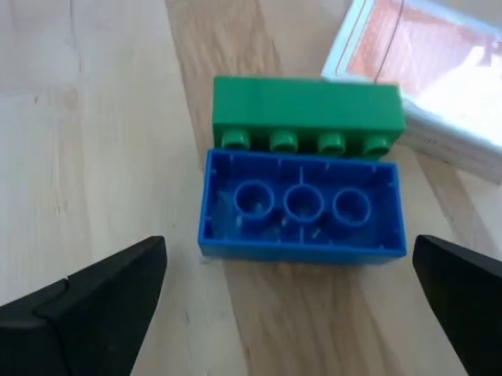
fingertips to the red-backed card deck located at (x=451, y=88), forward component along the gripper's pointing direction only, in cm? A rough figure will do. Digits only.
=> 5
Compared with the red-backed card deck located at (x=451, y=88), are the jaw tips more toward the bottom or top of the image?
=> bottom
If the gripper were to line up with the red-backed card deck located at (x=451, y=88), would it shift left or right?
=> right
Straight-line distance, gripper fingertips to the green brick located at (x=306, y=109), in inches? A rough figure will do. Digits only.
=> 2
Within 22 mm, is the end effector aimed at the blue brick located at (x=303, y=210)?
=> yes
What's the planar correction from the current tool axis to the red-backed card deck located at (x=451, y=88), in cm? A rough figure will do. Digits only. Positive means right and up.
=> (7, 5)
